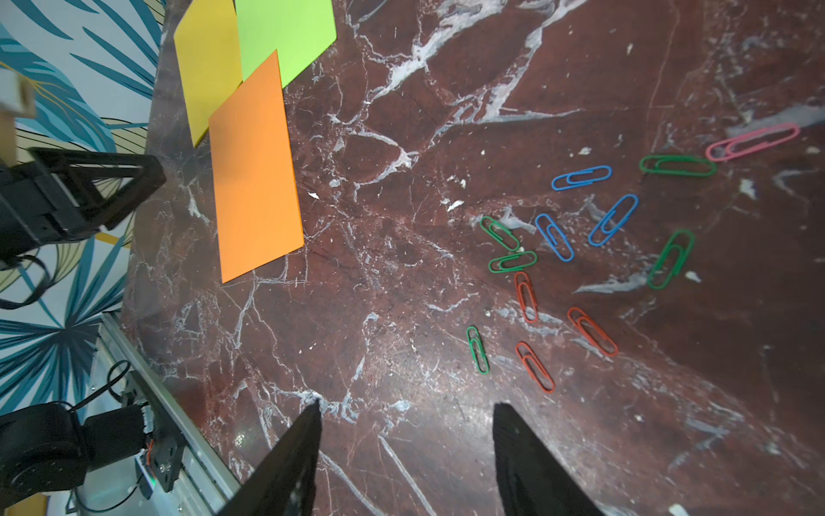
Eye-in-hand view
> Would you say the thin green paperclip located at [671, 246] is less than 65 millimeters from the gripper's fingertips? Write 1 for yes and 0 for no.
0
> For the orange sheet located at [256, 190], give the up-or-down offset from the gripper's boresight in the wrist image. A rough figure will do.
2 millimeters up.
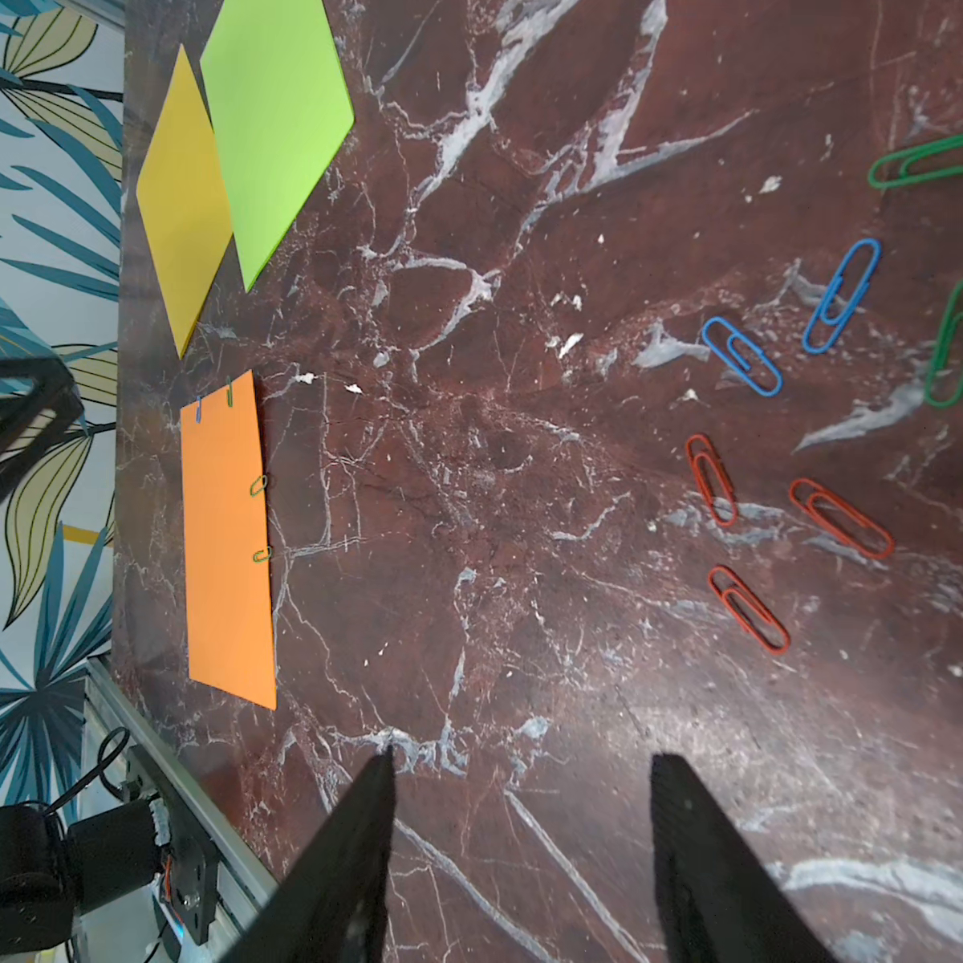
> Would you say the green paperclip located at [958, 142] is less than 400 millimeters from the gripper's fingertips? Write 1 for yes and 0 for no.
1
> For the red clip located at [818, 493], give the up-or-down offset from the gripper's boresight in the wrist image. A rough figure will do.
18 millimeters up.
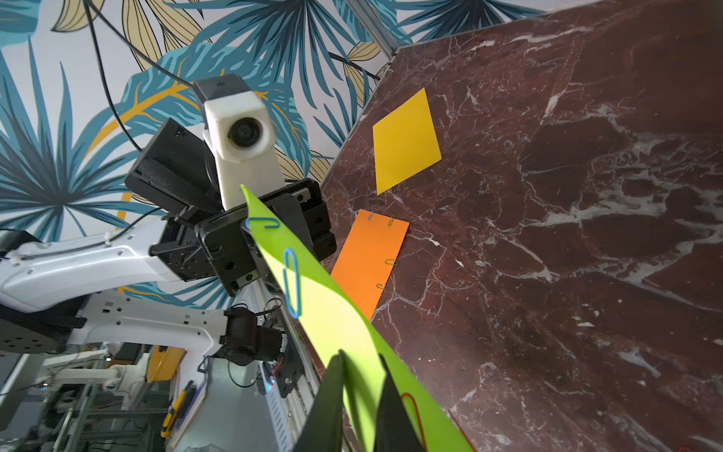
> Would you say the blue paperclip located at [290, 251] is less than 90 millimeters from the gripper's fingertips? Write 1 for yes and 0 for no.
1
